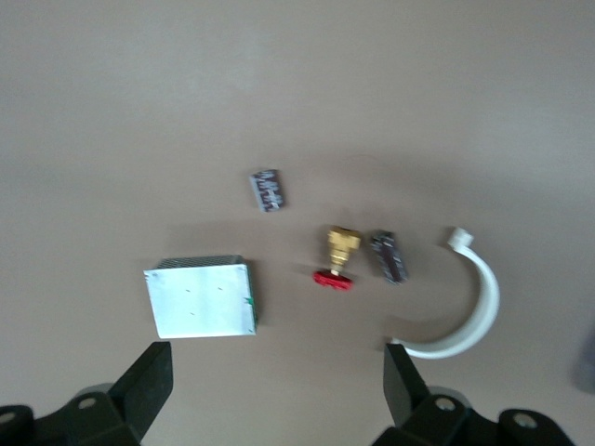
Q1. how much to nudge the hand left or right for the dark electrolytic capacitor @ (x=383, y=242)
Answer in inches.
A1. 4.4 inches right

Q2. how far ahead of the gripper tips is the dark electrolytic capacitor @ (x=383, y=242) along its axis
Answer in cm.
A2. Approximately 28.2 centimeters

